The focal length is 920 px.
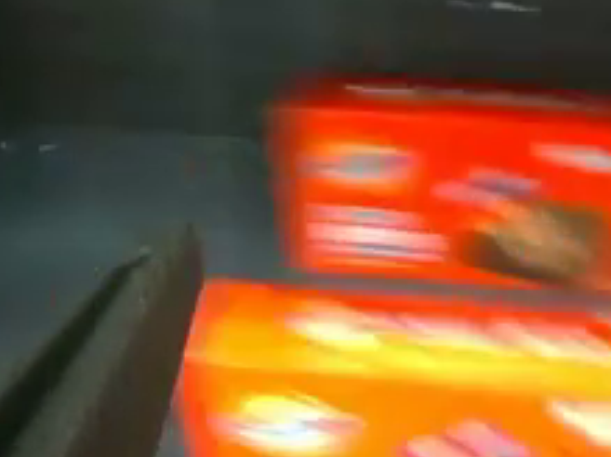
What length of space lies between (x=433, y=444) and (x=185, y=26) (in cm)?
27.3

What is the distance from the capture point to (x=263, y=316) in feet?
1.04

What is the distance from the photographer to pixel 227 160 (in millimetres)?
535

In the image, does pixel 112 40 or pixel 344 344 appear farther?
pixel 112 40

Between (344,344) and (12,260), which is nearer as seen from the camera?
(344,344)

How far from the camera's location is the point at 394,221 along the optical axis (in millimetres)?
478

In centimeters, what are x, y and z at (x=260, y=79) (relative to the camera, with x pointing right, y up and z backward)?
(-2.1, 7.8, -50.0)

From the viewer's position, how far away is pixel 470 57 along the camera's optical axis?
46.5cm

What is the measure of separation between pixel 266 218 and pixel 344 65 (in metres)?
0.10

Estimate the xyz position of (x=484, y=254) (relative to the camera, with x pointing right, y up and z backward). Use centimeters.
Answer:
(9.6, -1.4, -47.8)

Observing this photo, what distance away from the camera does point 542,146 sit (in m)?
0.44

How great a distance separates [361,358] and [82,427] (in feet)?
0.71

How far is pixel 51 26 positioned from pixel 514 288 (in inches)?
10.87

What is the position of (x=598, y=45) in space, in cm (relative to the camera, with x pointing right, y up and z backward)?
(14.8, 9.3, -44.6)

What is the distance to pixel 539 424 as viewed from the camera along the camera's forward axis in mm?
295

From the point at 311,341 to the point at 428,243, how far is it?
186mm

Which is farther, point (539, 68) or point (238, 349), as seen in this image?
point (539, 68)

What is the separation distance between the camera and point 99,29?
0.50m

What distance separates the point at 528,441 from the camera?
30.1 cm

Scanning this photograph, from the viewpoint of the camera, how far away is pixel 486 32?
0.46 m

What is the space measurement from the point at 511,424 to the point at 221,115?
11.01 inches
